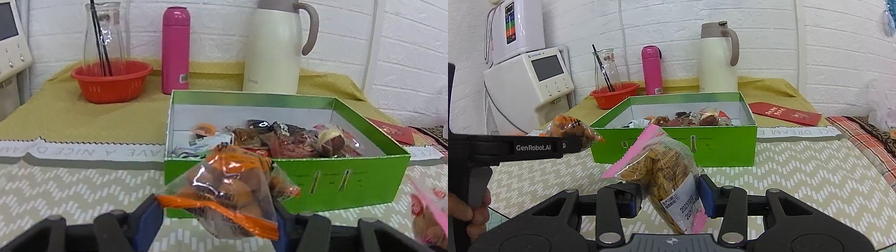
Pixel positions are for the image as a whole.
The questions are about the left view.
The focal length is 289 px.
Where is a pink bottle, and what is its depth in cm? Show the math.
Pixel: (177, 50)
Endpoints: (161, 50), (189, 50)
Size in pixels = 189 - 161 = 28 px
True size: about 6.3 cm
Depth = focal length * true size / size in pixels = 289 * 6.3 / 28 = 65.0 cm
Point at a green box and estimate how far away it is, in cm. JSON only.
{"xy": [345, 182], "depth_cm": 28.3}
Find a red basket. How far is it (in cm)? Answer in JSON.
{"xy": [112, 81], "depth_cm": 53.6}
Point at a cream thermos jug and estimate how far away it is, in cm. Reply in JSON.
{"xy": [274, 43], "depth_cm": 60.2}
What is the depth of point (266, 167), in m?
0.144
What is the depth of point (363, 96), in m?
0.750
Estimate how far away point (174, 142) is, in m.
0.426
